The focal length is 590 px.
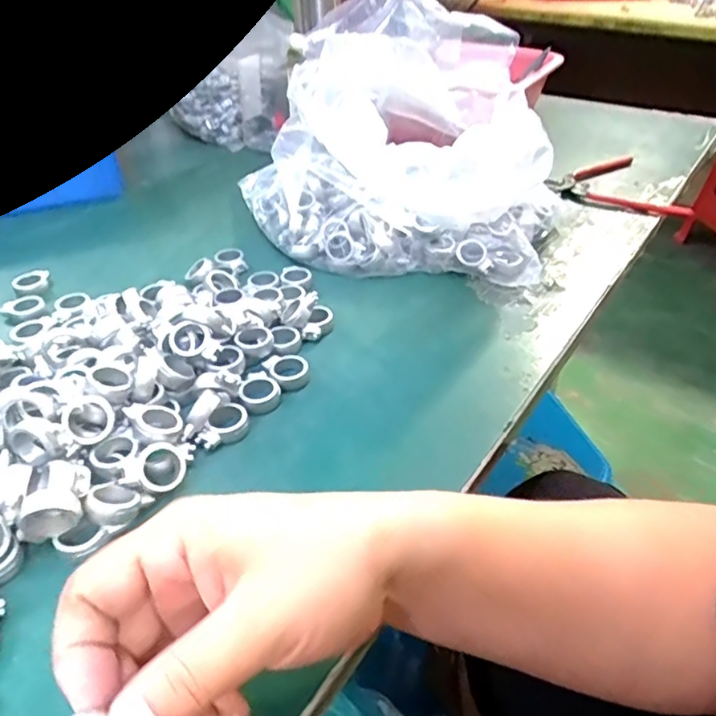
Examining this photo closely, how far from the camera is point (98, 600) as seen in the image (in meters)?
0.188

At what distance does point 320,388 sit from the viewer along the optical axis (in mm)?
383

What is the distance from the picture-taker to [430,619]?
228 mm

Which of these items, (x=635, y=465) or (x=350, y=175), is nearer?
(x=350, y=175)

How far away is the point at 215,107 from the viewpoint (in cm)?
72.6

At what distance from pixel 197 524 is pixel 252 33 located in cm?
68.7

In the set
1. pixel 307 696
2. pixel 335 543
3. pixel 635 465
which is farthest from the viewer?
pixel 635 465

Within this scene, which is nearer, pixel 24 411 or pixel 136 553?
pixel 136 553

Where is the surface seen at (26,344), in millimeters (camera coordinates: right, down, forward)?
(-225, -9, 401)

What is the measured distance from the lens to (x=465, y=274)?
480 millimetres

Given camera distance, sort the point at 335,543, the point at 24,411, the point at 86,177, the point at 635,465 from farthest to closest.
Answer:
the point at 635,465, the point at 86,177, the point at 24,411, the point at 335,543

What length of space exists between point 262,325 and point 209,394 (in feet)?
0.249

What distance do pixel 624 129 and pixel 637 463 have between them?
2.835 ft

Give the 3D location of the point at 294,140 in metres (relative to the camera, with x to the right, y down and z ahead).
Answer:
(-0.052, -0.181, 0.487)

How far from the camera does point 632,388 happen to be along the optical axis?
55.59 inches

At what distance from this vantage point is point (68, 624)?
0.186 metres

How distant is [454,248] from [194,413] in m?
0.255

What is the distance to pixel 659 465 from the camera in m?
1.309

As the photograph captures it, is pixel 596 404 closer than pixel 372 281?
No

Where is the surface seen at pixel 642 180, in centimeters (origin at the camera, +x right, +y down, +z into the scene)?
(30.1, -18.8, 61.6)

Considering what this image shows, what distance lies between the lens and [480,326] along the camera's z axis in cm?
42.7

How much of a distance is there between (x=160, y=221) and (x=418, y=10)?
37.0cm

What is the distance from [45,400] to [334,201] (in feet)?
0.958
